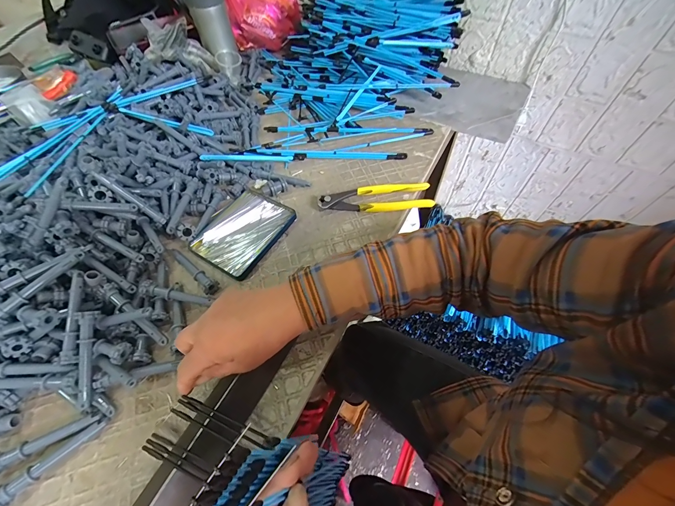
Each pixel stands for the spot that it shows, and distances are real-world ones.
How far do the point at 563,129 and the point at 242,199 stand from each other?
62.7 centimetres

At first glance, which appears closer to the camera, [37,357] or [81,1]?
[37,357]

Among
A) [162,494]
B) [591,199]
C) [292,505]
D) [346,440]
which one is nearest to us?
[292,505]

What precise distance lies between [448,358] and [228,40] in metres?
0.732

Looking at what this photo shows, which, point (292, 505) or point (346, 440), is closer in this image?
point (292, 505)

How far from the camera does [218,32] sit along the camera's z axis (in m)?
0.597

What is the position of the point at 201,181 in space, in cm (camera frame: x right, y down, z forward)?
(-20.8, -10.9, 46.0)

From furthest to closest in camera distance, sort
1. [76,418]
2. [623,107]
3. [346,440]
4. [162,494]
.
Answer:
1. [346,440]
2. [623,107]
3. [76,418]
4. [162,494]

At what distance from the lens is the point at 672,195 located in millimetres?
576

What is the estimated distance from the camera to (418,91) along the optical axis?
0.559 metres

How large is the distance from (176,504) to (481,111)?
0.692 m

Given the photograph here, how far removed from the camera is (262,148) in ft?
1.639

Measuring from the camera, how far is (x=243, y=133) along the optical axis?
1.782 feet

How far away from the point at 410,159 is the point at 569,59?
31.8cm

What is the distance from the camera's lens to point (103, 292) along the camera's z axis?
34.1 cm

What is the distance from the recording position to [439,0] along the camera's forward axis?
1.833 ft

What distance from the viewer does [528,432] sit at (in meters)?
0.209

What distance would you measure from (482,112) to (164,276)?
59.6 cm

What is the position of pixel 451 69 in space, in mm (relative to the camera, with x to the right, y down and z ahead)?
(241, -389, 638)

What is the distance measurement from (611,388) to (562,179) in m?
0.627

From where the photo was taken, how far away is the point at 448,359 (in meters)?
0.480

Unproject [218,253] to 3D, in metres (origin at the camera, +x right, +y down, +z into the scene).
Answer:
(-0.160, 0.001, 0.408)

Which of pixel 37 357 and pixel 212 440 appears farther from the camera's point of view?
pixel 37 357
